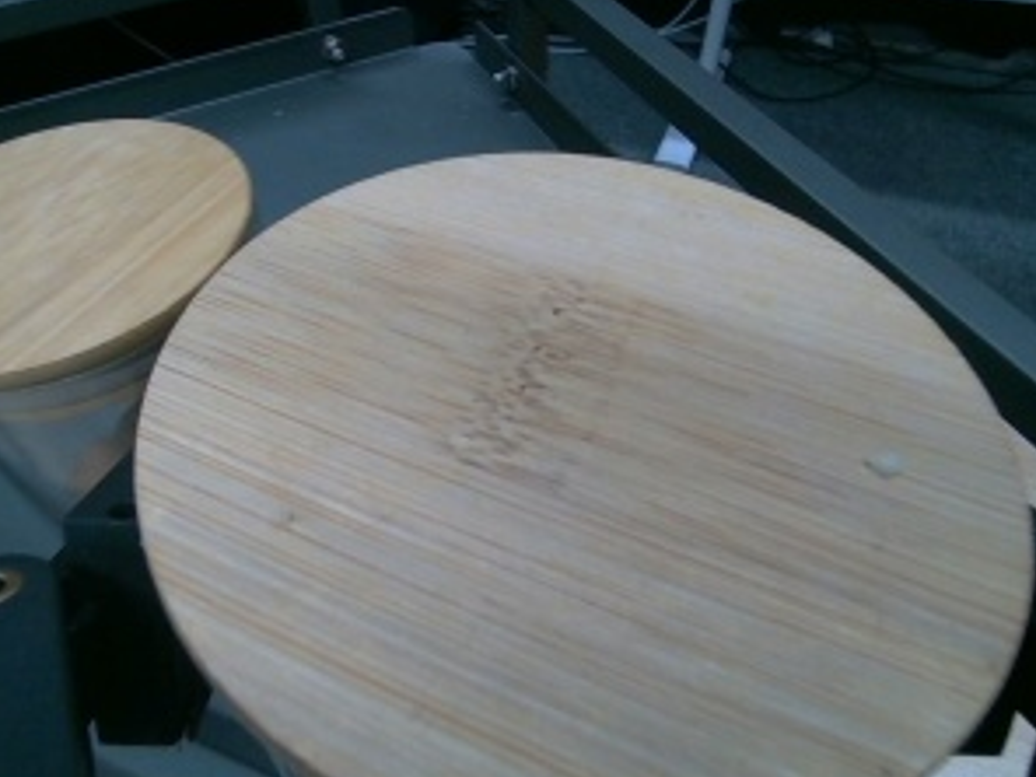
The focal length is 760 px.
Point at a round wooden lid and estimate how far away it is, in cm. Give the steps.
Pixel: (586, 523)
Edge pixels: (138, 472), (1016, 472)
Apparent size = 1016 - 138 = 878 px
Actual size: about 8.3 cm
Distance from the camera = focal length * actual size / apparent size = 760 * 8.3 / 878 = 7.2 cm
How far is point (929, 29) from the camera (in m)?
1.721
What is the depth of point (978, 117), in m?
1.534
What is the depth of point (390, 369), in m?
0.079
